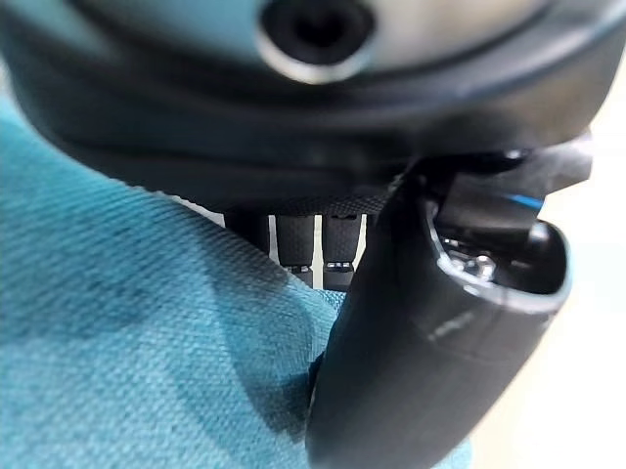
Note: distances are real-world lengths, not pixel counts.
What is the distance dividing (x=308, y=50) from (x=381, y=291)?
0.169 ft

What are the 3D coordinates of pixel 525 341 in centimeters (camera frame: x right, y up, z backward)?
(4.2, -2.0, -6.3)

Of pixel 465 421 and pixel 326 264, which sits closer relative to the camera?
pixel 465 421

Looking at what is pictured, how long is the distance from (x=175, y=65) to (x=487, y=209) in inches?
2.58

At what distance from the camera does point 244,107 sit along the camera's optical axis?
0.053m

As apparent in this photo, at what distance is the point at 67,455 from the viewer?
62 mm

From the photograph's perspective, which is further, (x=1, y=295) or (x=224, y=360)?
(x=224, y=360)

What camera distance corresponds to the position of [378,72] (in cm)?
4.9

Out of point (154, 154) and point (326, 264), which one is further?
point (326, 264)

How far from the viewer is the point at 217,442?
80 mm

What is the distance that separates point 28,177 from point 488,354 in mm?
108

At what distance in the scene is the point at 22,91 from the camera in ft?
0.171

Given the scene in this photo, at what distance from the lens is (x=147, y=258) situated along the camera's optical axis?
0.077 metres

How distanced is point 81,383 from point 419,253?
0.256ft

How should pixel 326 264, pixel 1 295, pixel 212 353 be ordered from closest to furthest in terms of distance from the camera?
pixel 1 295 → pixel 212 353 → pixel 326 264

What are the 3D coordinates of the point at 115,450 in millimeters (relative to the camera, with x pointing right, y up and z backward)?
(-50, -49, -70)

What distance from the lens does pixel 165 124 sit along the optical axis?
5.6cm

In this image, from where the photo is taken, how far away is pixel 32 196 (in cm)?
6.4

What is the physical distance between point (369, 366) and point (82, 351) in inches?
2.57

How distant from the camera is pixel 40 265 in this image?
0.205 feet

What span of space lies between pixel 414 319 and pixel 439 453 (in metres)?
0.050

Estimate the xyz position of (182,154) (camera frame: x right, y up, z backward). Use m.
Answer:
(-0.030, 0.019, -0.061)

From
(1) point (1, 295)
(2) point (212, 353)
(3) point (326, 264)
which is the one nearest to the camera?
(1) point (1, 295)
